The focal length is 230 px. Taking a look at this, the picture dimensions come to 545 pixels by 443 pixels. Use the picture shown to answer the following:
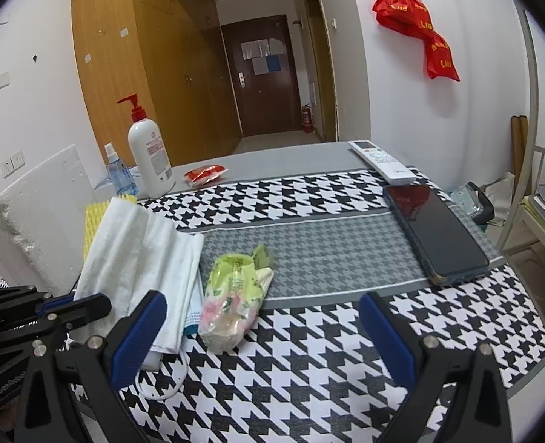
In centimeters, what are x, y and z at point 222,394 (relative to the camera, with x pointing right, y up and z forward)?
(-3.1, -11.3, 11.7)

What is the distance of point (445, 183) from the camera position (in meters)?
1.249

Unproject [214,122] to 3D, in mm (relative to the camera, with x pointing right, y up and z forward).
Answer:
(-639, 1123, 2379)

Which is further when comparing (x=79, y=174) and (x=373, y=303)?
(x=79, y=174)

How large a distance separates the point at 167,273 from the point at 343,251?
0.160 metres

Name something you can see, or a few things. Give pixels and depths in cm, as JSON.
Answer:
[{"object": "remote", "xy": [380, 162], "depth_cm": 33.2}, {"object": "pump bottle", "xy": [148, 154], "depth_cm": 34.6}, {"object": "spray bottle", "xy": [120, 173], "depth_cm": 39.6}, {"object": "phone", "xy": [435, 233], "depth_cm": 19.3}, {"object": "red packet", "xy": [205, 174], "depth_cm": 37.9}]

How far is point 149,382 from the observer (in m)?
0.122

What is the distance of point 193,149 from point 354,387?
197.1 cm

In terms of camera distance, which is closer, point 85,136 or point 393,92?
point 393,92

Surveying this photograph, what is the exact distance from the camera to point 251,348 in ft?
0.480

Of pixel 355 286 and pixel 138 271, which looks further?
pixel 355 286

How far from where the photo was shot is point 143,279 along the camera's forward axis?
6.22 inches

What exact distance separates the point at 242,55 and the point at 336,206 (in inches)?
147.92

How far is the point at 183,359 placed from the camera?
0.136 m

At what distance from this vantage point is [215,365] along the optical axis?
0.448 ft

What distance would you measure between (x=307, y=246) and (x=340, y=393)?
144mm

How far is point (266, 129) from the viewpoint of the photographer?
366.7 centimetres

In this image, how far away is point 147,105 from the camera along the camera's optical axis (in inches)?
46.30
